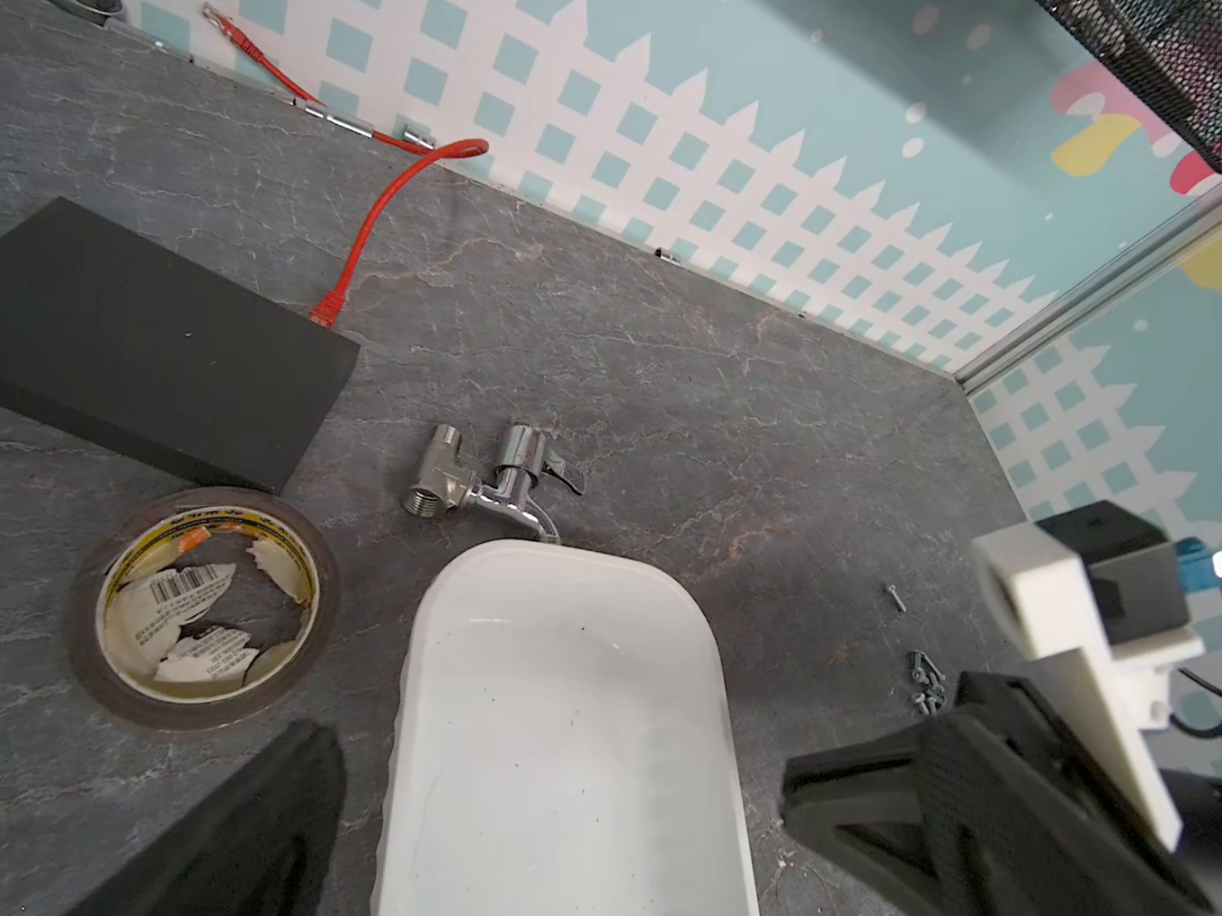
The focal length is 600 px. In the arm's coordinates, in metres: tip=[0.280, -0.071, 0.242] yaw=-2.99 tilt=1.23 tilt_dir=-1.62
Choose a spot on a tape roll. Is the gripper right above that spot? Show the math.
Tape roll: pixel (220, 510)
Going straight down, the gripper lands at: (385, 869)
Offset right in the picture ≈ -0.097 m
Offset up in the picture ≈ 0.128 m
Picture right, in the arm's axes = (cos(yaw), sin(yaw)) = (cos(-2.99), sin(-2.99)) = (-0.989, -0.151)
Picture up, in the arm's axes = (-sin(yaw), cos(yaw)) = (0.151, -0.989)
Move = offset right × picture right + offset up × picture up = -0.097 × (-0.989, -0.151) + 0.128 × (0.151, -0.989) = (0.115, -0.112) m
Goal = tip + move = (0.280, -0.071) + (0.115, -0.112) = (0.395, -0.183) m
Length of the move = √(0.115² + (-0.112)²) = 0.161 m
Lined up (within 0.02 m)? 0.161 ≥ 0.02, so no
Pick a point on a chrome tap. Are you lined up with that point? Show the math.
Chrome tap: pixel (448, 487)
Going straight down, the gripper lands at: (385, 869)
Offset right in the picture ≈ 0.002 m
Offset up in the picture ≈ 0.171 m
Picture right, in the arm's axes = (cos(yaw), sin(yaw)) = (cos(-2.99), sin(-2.99)) = (-0.989, -0.151)
Picture up, in the arm's axes = (-sin(yaw), cos(yaw)) = (0.151, -0.989)
Move = offset right × picture right + offset up × picture up = 0.002 × (-0.989, -0.151) + 0.171 × (0.151, -0.989) = (0.024, -0.169) m
Goal = tip + move = (0.280, -0.071) + (0.024, -0.169) = (0.304, -0.240) m
Length of the move = √(0.024² + (-0.169)²) = 0.171 m
Lined up (within 0.02 m)? 0.171 ≥ 0.02, so no
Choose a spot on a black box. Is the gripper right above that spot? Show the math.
Black box: pixel (76, 326)
Going straight down, the gripper lands at: (385, 869)
Offset right in the picture ≈ -0.181 m
Offset up in the picture ≈ 0.191 m
Picture right, in the arm's axes = (cos(yaw), sin(yaw)) = (cos(-2.99), sin(-2.99)) = (-0.989, -0.151)
Picture up, in the arm's axes = (-sin(yaw), cos(yaw)) = (0.151, -0.989)
Move = offset right × picture right + offset up × picture up = -0.181 × (-0.989, -0.151) + 0.191 × (0.151, -0.989) = (0.208, -0.162) m
Goal = tip + move = (0.280, -0.071) + (0.208, -0.162) = (0.488, -0.233) m
Length of the move = √(0.208² + (-0.162)²) = 0.264 m
Lined up (within 0.02 m)? 0.264 ≥ 0.02, so no
